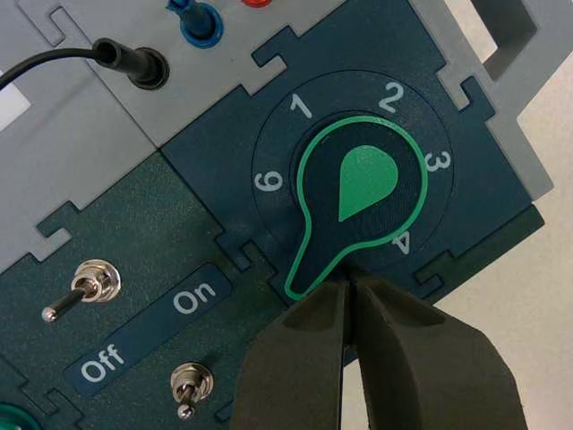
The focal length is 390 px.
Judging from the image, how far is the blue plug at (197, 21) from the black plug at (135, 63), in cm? 2.3 centimetres
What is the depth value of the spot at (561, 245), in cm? 23.0 centimetres
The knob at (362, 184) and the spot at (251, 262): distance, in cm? 5.4 centimetres
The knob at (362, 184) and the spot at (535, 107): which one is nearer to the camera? the knob at (362, 184)
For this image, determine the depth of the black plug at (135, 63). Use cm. 11.7 centimetres
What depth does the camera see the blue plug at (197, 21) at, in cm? 12.2 centimetres
